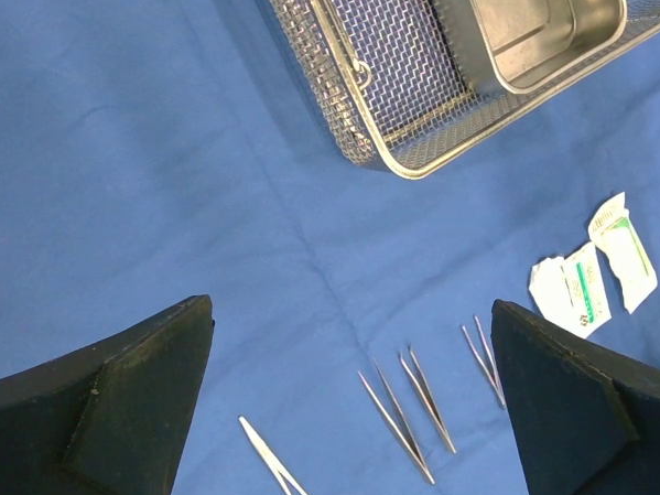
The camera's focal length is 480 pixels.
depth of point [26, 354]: 28.1 centimetres
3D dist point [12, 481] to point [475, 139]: 30.0 centimetres
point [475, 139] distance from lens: 31.0 centimetres
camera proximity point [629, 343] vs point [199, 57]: point [199, 57]
